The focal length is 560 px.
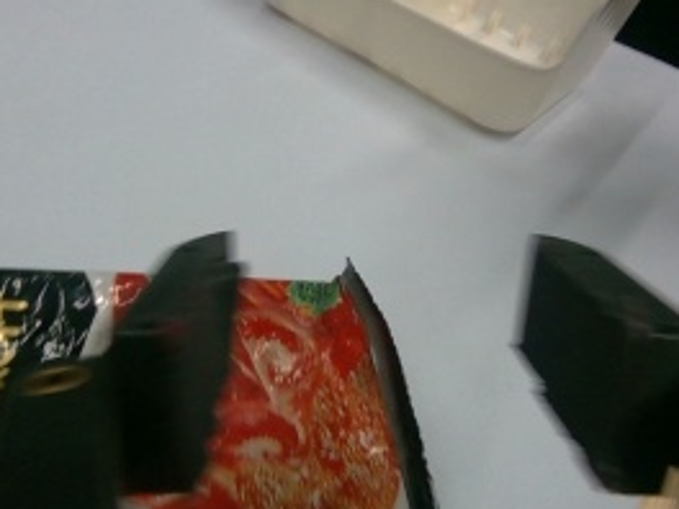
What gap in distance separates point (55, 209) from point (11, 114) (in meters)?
0.075

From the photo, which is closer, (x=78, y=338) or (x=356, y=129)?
(x=78, y=338)

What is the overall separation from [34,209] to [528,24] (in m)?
0.356

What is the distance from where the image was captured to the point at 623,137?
0.368 meters

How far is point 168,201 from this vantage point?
0.835 feet

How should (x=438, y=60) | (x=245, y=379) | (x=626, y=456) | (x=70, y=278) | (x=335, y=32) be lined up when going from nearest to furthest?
(x=626, y=456) → (x=245, y=379) → (x=70, y=278) → (x=438, y=60) → (x=335, y=32)

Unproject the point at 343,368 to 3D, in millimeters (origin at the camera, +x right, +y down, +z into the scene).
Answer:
(1, 35, 169)

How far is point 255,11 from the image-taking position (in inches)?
15.64

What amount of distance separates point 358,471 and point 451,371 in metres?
0.082

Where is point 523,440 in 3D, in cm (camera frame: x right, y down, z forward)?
(6.8, 6.9, 20.7)

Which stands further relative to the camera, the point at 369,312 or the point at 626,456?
the point at 369,312

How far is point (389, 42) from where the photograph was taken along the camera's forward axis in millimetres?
344

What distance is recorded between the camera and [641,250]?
0.963ft

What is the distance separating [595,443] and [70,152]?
260 millimetres

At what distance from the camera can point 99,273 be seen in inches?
7.49

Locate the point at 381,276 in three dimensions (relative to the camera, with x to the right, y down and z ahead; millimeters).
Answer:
(19, 10, 248)

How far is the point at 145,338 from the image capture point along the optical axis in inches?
2.61

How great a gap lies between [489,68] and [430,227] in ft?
0.341

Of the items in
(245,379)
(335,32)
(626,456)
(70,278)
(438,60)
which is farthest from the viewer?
(335,32)

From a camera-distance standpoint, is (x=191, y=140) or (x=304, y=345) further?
(x=191, y=140)

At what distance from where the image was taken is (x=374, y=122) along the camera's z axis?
0.329 meters

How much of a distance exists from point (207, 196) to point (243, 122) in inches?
2.53

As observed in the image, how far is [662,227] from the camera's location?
1.018ft
